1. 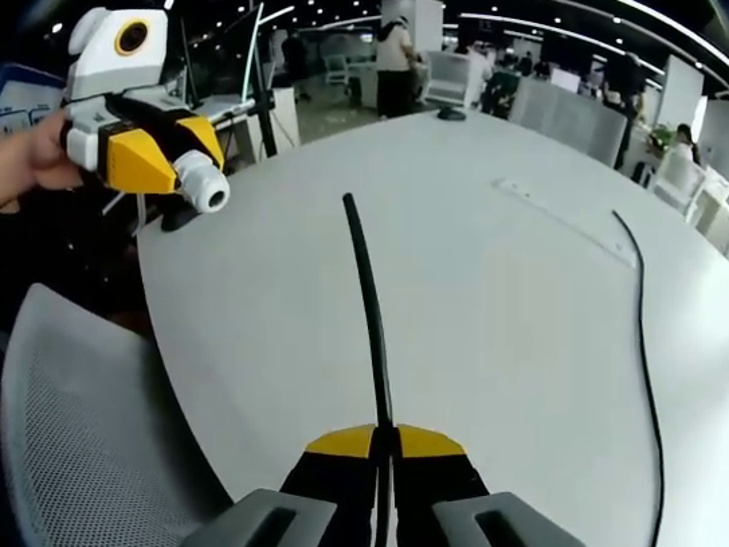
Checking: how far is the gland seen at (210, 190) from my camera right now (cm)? around 10.3 cm
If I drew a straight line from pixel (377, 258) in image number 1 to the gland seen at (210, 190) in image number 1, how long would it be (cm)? around 25.4 cm
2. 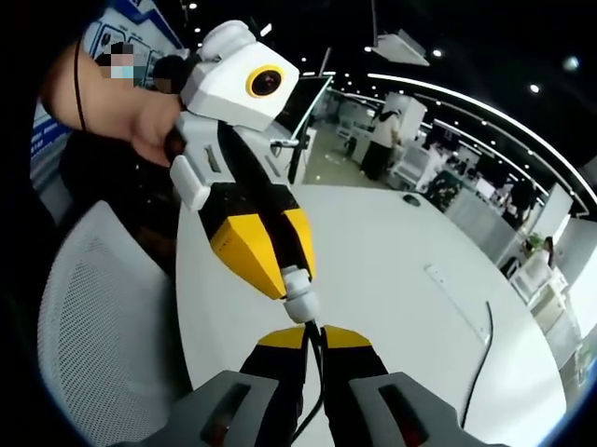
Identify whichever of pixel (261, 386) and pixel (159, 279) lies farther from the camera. pixel (159, 279)
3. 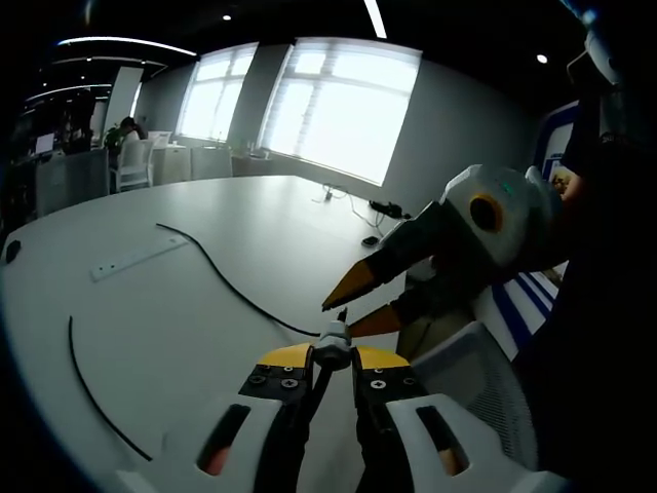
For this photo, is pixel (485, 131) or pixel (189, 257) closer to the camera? pixel (189, 257)
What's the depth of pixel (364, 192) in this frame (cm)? around 234.5 cm
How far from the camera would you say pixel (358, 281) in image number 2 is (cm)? around 38.7 cm
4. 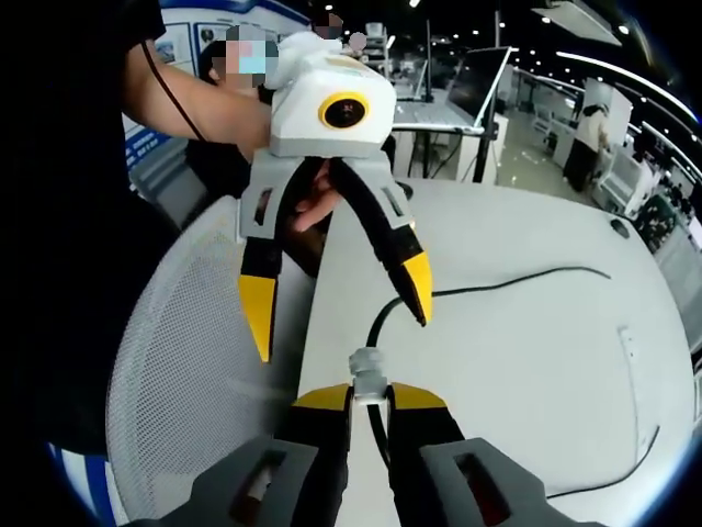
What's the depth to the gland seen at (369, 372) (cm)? around 11.7 cm
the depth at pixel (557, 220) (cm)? around 43.0 cm
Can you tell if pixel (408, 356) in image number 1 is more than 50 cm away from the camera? nope
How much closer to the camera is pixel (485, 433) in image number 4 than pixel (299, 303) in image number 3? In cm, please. 25.4 cm
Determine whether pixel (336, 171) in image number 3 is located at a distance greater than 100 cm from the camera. yep
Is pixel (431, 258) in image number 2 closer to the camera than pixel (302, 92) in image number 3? yep
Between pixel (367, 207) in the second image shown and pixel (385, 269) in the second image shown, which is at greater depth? pixel (367, 207) in the second image shown
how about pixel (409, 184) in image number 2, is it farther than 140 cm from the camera yep
